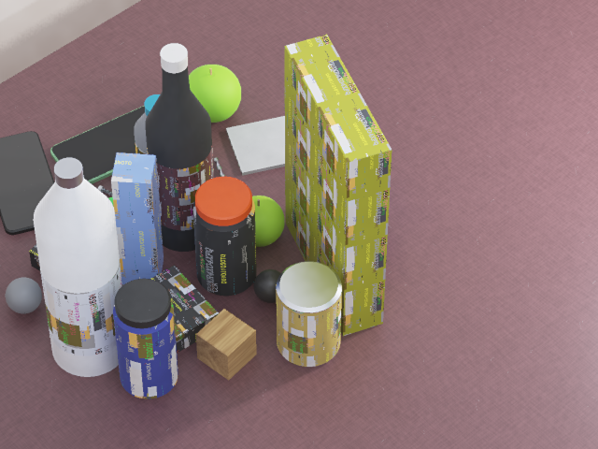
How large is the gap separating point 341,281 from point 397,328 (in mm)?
116

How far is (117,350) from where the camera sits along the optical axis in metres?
2.413

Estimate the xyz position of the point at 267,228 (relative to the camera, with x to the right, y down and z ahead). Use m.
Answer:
(-0.037, 0.005, 2.554)

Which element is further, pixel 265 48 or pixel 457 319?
pixel 265 48

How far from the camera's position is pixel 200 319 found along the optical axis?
2483 mm

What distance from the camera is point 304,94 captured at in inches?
93.07

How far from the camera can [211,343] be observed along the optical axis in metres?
2.438

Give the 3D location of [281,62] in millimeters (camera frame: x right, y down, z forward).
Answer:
(-23, -211, 2794)

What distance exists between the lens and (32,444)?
2.406 metres

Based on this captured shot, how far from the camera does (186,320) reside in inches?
97.73

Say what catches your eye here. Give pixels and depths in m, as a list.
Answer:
- phone [21,181]: 2.650 m
- tile [259,145]: 2.692 m

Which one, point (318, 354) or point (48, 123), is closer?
point (318, 354)

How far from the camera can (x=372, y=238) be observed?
2.387m

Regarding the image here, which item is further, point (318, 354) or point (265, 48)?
point (265, 48)

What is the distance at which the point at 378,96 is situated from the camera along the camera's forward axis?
275.4 cm

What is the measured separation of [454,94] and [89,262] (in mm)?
649

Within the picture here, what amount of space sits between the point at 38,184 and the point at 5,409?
0.332 m

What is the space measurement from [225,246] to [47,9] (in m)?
0.678
